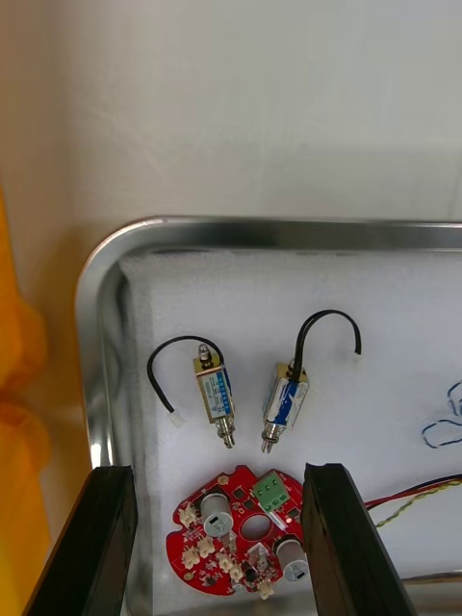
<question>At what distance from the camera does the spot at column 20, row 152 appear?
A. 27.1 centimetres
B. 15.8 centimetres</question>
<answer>B</answer>
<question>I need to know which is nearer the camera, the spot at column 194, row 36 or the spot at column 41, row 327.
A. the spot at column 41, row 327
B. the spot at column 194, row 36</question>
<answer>B</answer>
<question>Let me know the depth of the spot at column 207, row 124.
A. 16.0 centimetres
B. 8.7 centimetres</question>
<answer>A</answer>
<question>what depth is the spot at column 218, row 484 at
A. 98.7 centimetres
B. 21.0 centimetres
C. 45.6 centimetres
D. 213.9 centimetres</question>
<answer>B</answer>
